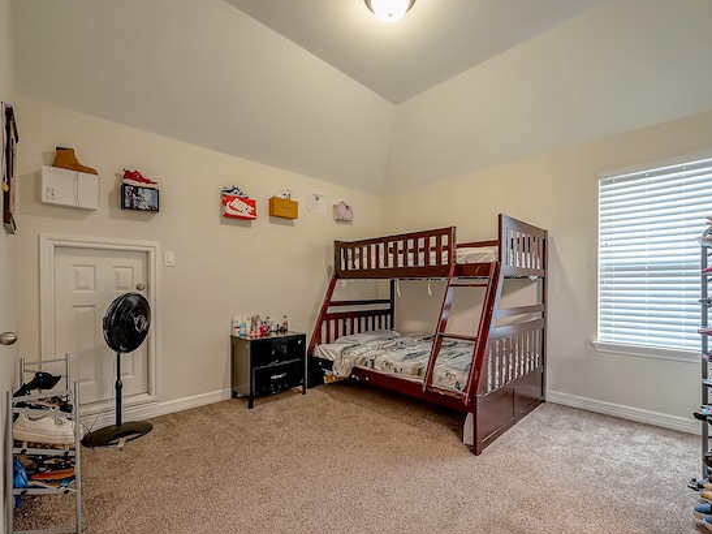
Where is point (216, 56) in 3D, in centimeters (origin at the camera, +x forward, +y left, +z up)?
(273, 109, 165)

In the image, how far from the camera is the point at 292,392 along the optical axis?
3.53 meters

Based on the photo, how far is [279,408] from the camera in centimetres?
312

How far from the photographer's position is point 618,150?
2926 millimetres

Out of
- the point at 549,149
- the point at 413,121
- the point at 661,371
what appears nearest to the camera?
the point at 661,371

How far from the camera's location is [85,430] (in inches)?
101

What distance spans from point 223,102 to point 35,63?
1.19 meters

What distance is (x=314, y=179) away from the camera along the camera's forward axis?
411 cm

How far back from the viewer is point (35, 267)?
2.49m

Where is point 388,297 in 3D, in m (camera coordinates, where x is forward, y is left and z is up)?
(4.68, -0.45, -0.41)

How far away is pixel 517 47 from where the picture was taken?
2.84 metres

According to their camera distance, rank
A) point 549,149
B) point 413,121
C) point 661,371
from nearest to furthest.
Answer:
point 661,371, point 549,149, point 413,121

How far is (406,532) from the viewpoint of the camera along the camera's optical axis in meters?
1.60

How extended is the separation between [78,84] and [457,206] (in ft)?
11.7

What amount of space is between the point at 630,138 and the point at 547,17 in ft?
4.05

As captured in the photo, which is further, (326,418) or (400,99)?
(400,99)

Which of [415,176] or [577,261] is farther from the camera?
[415,176]

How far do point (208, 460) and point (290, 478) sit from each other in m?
0.61

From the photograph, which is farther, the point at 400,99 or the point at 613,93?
the point at 400,99

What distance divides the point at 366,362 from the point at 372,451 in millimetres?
911

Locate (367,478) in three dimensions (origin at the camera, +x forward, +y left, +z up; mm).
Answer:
(2024, -72, -1233)

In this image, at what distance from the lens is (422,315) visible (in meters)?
4.34

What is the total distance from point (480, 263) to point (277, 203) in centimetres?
212
